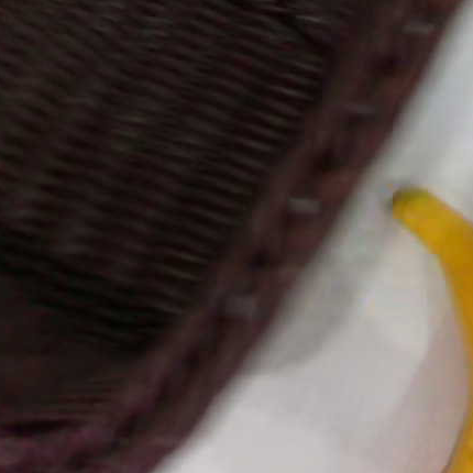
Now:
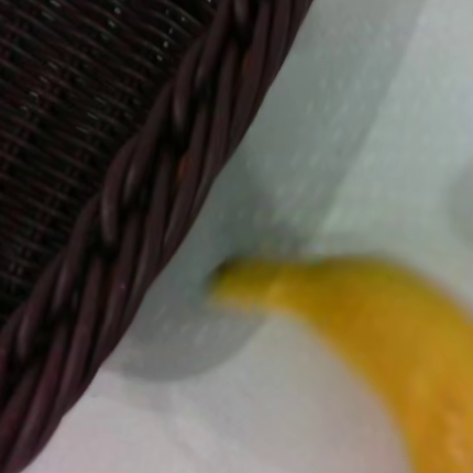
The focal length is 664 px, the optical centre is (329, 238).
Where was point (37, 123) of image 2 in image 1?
[151, 134]
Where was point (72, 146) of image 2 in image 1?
[183, 156]
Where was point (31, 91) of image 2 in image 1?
[145, 104]
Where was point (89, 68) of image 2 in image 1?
[198, 83]
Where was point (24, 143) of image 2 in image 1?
[139, 152]
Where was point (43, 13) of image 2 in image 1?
[154, 30]
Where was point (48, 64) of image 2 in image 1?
[160, 78]
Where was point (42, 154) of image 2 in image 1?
[156, 163]
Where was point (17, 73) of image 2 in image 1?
[131, 86]
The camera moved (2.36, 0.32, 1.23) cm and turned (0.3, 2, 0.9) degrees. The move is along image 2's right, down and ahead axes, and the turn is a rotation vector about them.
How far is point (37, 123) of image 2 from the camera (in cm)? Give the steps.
Same point in image 1: (151, 134)
Lens distortion: small
Corrected for the turn = (151, 134) rotated by (-0.3, -2, -0.9) degrees = (124, 140)
Shift in x = 124 - 37 = 87 px
Pixels from centre = 124 - 329 = -205 px
Depth = (focal length × move right - pixels from centre × move ahead) / shift = (664 × 2.36 - (-205) × 1.23) / 87 = (1567.04 - (-252.15)) / 87 = 1819.19 / 87 = 20.9 cm
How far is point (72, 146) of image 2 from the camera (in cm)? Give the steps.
Same point in image 1: (183, 156)
Lens distortion: small
Corrected for the turn = (183, 156) rotated by (-0.3, -2, -0.9) degrees = (157, 161)
Shift in x = 157 - 72 = 85 px
Pixels from centre = 157 - 329 = -172 px
Depth = (focal length × move right - pixels from centre × move ahead) / shift = (664 × 2.36 - (-172) × 1.23) / 85 = (1567.04 - (-211.56)) / 85 = 1778.6 / 85 = 20.9 cm
